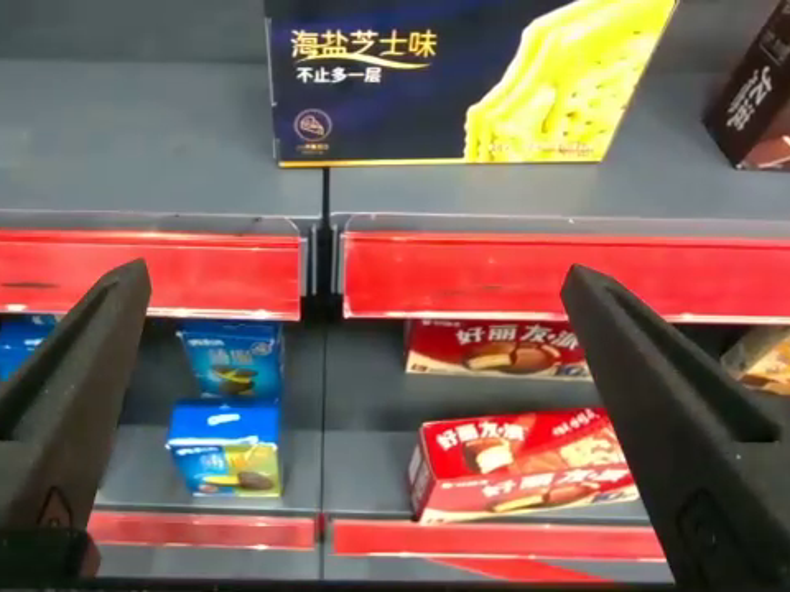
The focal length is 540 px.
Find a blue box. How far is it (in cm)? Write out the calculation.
Location: (223, 436)
Endpoints: (168, 448), (277, 448)
Size in pixels = 277 − 168 = 109 px
Actual size ≈ 10.1 cm
Distance = focal length × actual size / size in pixels = 540 × 10.1 / 109 = 50.0 cm
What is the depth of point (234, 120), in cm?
28.8
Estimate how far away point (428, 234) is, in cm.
24.7
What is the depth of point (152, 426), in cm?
63.4
